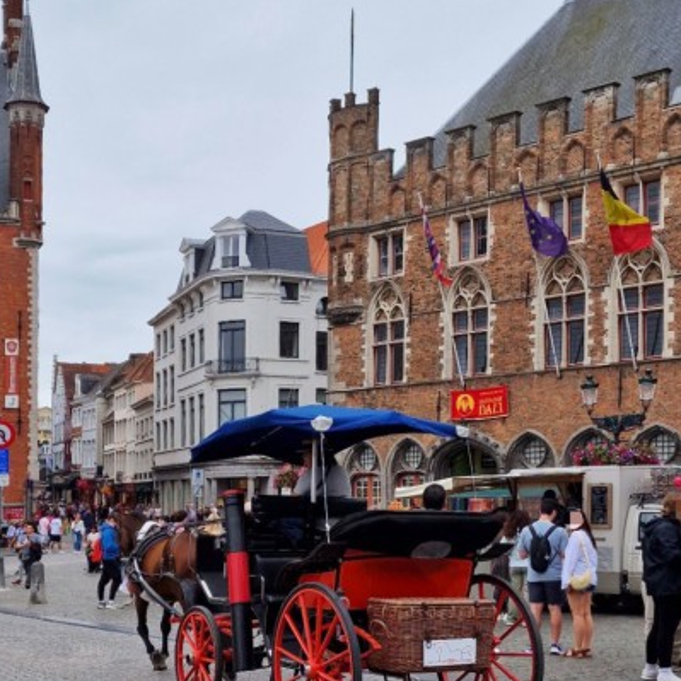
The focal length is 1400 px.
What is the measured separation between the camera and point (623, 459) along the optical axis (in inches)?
1020

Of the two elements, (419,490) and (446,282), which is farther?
(446,282)

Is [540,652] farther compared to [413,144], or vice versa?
[413,144]

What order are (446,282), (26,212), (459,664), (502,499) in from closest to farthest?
(459,664) → (502,499) → (446,282) → (26,212)

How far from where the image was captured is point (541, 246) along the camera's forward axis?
32629 mm

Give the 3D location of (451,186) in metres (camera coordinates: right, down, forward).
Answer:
(3.00, -4.15, 37.72)

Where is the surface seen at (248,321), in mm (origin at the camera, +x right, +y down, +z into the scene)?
(-4133, -844, 62711)

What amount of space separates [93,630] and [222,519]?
7680mm

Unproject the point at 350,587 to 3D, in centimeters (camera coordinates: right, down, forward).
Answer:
(7, 162, 916)

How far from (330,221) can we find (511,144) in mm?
7111

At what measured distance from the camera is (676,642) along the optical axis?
519 inches

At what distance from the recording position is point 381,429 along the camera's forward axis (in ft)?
35.5

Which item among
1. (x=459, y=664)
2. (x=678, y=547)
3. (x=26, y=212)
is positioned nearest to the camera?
(x=459, y=664)

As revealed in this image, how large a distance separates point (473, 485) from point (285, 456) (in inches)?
630

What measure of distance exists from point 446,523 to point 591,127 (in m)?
26.5

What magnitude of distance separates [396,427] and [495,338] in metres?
25.7

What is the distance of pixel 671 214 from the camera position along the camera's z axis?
3215 centimetres

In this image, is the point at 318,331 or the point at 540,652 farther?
the point at 318,331

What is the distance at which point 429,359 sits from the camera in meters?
38.1

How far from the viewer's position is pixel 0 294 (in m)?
54.2

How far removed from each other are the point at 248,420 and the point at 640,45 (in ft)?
93.7

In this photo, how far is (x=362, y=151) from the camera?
40.5 m

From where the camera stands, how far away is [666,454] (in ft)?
104
